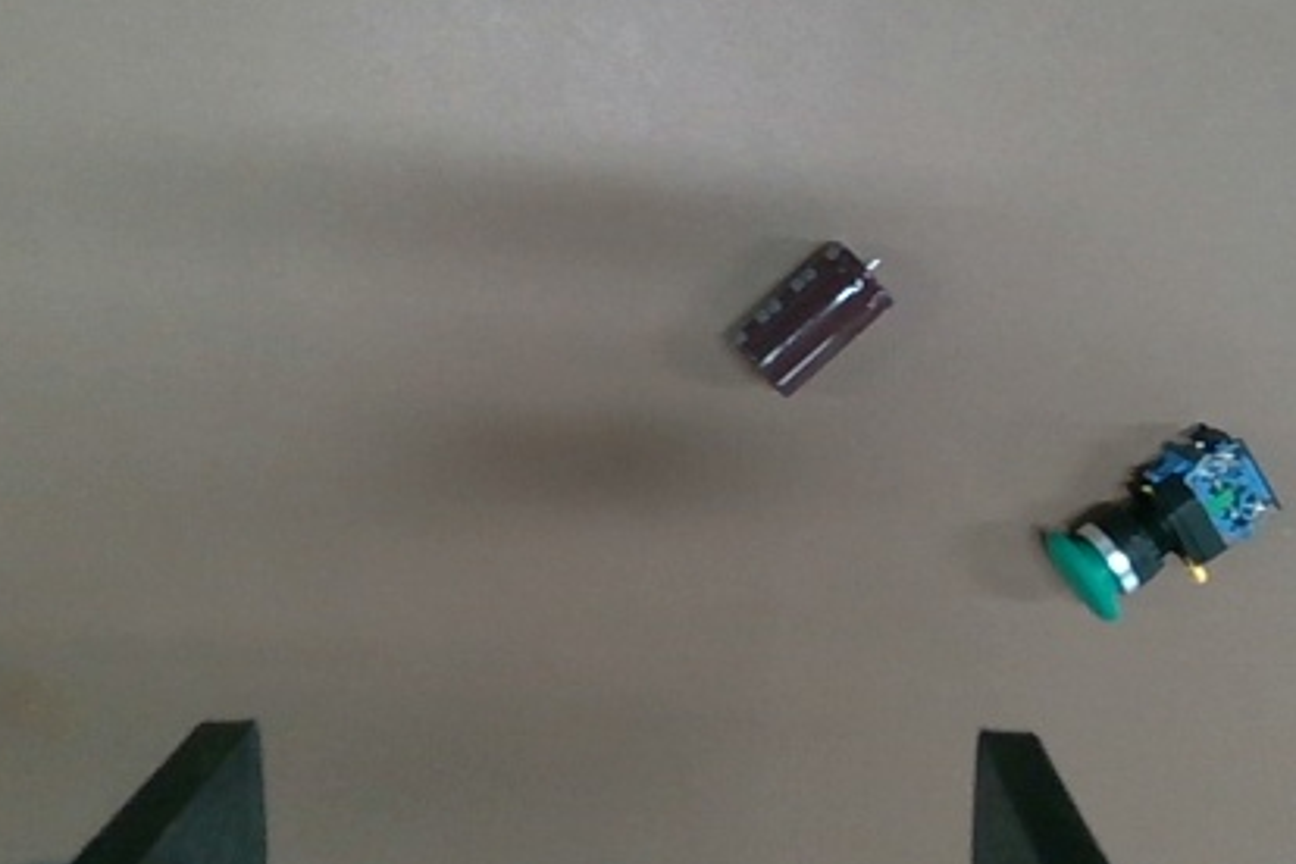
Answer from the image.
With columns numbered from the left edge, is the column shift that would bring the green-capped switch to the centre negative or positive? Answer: negative
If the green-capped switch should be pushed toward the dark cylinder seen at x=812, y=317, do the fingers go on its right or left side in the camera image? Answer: right
